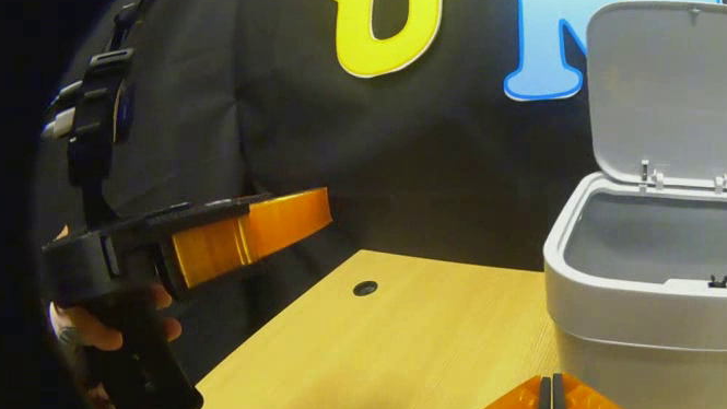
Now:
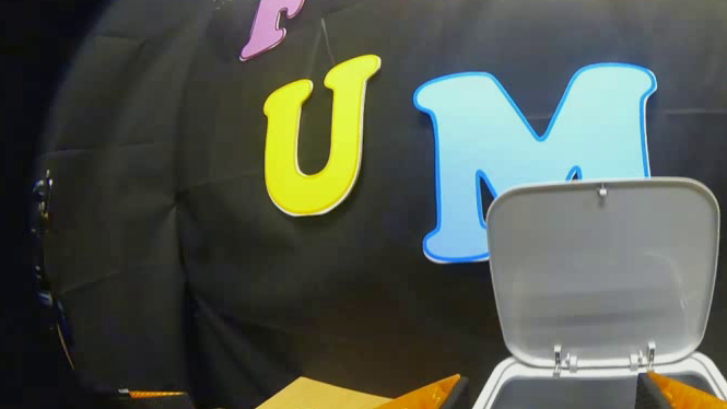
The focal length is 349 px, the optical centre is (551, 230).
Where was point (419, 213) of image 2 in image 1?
[500, 60]
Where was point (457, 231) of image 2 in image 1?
[540, 71]
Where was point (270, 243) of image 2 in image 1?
[339, 109]
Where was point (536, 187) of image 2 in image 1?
[632, 3]
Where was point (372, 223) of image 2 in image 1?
[449, 75]
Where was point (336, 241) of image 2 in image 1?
[411, 94]
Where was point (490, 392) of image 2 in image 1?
[576, 202]
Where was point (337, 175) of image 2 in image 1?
[415, 34]
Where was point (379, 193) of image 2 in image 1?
[458, 48]
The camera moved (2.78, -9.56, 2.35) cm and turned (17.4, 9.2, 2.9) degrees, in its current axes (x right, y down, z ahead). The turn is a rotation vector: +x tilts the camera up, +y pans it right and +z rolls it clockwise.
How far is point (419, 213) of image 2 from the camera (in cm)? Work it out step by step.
In image 1: (500, 60)
Lens distortion: too large to triangulate
Estimated depth ≈ 47.1 cm
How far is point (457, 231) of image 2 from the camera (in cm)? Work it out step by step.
In image 1: (540, 71)
Lens distortion: too large to triangulate
Estimated depth ≈ 46.2 cm
